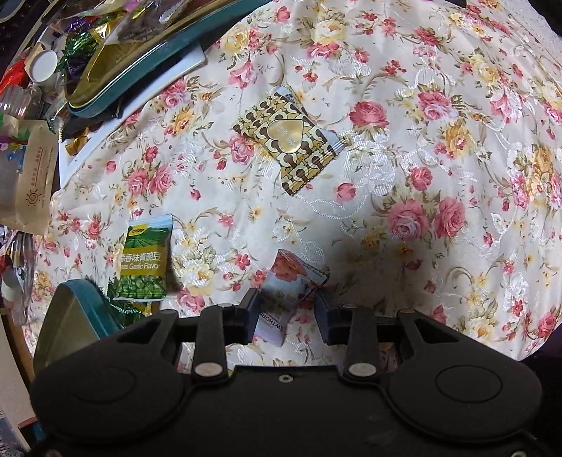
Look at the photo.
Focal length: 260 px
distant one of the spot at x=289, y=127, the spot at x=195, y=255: spot at x=195, y=255
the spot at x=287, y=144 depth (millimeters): 164
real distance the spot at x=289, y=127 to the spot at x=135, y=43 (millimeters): 189
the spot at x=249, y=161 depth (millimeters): 187
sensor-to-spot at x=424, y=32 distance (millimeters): 154
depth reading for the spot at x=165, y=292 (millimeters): 181
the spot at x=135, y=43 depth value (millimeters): 173
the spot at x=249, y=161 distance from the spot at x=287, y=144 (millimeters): 37
